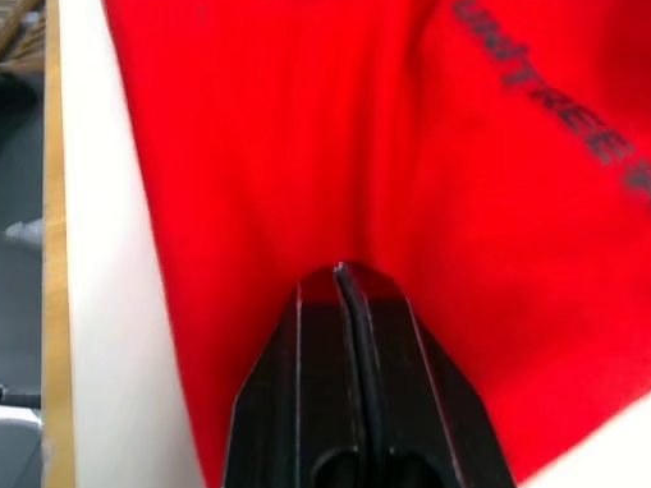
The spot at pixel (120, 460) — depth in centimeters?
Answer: 9.1 centimetres
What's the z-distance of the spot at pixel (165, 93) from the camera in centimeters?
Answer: 11.6 centimetres
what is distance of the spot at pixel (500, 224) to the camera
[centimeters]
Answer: 9.4 centimetres
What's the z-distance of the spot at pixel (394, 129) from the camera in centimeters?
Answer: 10.6 centimetres
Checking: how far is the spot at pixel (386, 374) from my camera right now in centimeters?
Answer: 6.3 centimetres
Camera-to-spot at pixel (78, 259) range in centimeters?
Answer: 10.7 centimetres
